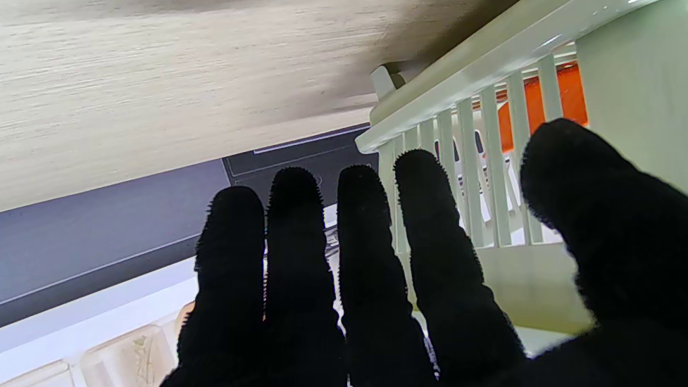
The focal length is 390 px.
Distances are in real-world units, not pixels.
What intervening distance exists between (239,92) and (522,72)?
0.193m

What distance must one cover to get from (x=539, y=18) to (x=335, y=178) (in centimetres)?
44.3

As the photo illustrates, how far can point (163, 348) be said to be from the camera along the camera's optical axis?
0.449 metres

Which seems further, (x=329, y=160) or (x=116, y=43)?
(x=329, y=160)

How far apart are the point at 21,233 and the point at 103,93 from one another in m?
0.325

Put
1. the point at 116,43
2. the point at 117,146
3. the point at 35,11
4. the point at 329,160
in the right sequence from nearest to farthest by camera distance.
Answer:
the point at 35,11, the point at 116,43, the point at 117,146, the point at 329,160

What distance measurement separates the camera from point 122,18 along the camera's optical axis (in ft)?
0.542

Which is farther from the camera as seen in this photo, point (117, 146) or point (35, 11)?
point (117, 146)

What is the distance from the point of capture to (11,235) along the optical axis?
0.444 meters

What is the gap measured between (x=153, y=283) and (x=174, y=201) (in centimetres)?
9.8

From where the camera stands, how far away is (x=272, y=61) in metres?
0.250

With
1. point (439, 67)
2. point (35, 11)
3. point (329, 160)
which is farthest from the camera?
point (329, 160)

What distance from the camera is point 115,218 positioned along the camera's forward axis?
468 mm

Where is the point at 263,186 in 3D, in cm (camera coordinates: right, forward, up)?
(-10.8, 53.2, 1.1)

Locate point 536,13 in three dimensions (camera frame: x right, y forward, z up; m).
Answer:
(0.089, 0.169, 0.083)

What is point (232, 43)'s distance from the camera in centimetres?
21.3

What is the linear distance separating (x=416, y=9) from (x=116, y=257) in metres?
0.430

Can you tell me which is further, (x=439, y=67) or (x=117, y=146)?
(x=117, y=146)

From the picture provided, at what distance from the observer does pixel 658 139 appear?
14.1cm

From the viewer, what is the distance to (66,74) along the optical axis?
19.5cm

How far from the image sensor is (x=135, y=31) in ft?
0.579

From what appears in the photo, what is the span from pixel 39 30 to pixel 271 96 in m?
0.171

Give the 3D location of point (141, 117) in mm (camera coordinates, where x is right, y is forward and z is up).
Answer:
(-140, 274, 54)
